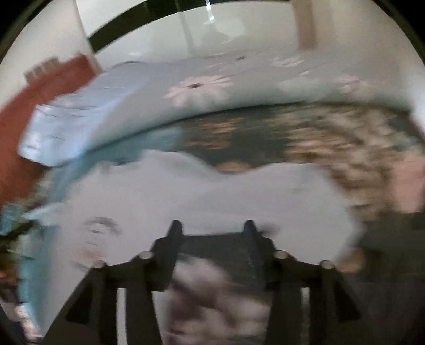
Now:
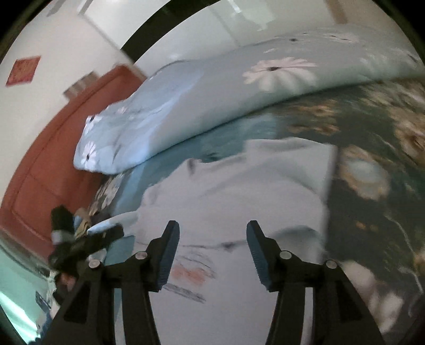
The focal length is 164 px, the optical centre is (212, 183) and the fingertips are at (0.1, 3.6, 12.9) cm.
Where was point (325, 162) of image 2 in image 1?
[192, 175]
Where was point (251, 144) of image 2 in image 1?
[147, 153]
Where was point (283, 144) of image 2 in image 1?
[166, 157]
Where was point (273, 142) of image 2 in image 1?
[161, 154]
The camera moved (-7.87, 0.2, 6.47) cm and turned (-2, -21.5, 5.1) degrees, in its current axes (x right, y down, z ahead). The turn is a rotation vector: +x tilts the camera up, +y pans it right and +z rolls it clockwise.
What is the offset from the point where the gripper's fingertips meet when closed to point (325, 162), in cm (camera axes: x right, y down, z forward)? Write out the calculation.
Same point in image 1: (192, 175)
Lens distortion: too large to triangulate
Depth by eye ≈ 18.0 cm
Right of the camera ≈ 15.0 cm
Down from the camera ≈ -2.8 cm
Offset = (right, down, depth) - fingertips = (15.0, -2.8, 18.0) - (0.1, 3.6, 12.9) = (14.9, -6.4, 5.1) cm
Between the fingers? no
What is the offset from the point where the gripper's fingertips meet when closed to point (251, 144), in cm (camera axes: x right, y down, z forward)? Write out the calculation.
Same point in image 1: (147, 153)
Lens distortion: too large to triangulate
Depth by eye ≈ 26.9 cm
Right of the camera ≈ 6.7 cm
Down from the camera ≈ -6.7 cm
Offset = (right, down, depth) - fingertips = (6.7, -6.7, 26.9) - (0.1, 3.6, 12.9) = (6.6, -10.3, 14.0) cm
Between the fingers? no
